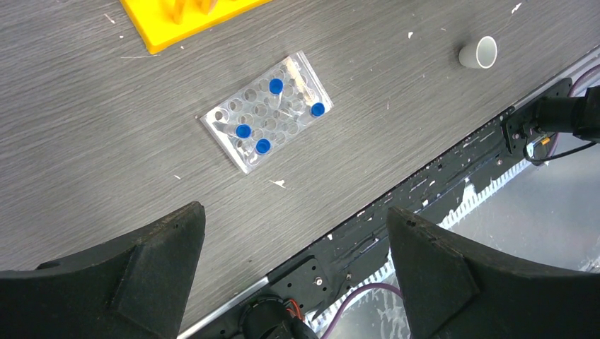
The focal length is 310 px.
Question: Imagine arms parked at each side of the frame. Which arm, left or right, would need to stretch more to reach the white cup?
Answer: left

Question: Suppose a camera move to centre the white cup is too small. Which side of centre will the white cup still be on, left or right?
Answer: right

